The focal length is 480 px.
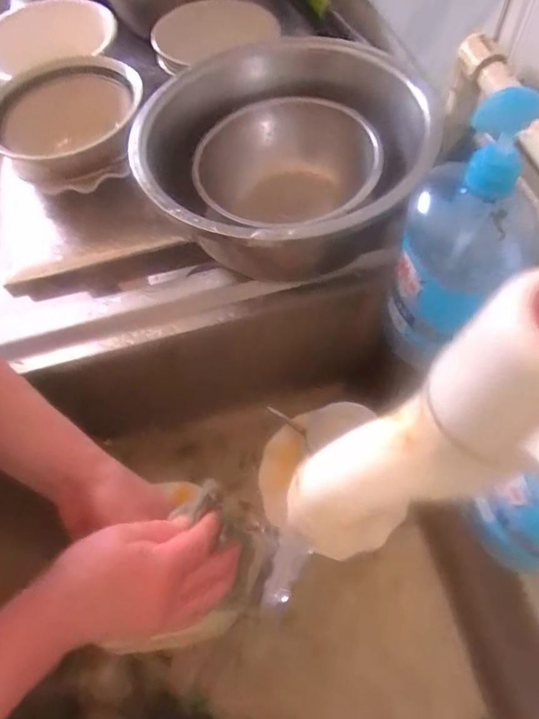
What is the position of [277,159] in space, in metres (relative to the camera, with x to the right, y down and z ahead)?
(0.010, -0.263, 0.625)

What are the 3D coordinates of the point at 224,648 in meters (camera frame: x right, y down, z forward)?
(-0.058, 0.372, 0.613)

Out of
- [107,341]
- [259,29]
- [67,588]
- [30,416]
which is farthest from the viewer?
[259,29]

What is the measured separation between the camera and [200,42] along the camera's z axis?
81.9cm

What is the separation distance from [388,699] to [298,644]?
121 millimetres

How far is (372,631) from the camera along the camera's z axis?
2.014 ft

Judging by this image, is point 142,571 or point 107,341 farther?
point 107,341

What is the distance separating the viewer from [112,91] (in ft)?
2.258

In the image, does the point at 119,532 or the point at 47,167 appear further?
the point at 47,167

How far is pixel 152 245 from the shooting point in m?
0.625

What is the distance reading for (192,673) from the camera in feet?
1.976

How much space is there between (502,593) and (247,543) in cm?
38.5

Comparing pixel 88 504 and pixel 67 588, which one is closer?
pixel 67 588

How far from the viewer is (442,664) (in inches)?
23.38

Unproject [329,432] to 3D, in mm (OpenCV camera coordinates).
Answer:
(86, 104, 679)

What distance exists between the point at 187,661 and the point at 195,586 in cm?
32.4

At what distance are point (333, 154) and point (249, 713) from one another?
700 millimetres

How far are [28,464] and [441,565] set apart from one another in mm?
528

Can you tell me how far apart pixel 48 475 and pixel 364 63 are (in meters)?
0.567

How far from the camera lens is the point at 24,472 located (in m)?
0.380

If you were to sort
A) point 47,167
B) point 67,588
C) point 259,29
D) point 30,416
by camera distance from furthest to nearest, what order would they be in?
point 259,29, point 47,167, point 30,416, point 67,588

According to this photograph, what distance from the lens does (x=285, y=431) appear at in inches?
27.75

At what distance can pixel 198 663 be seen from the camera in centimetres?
60.7
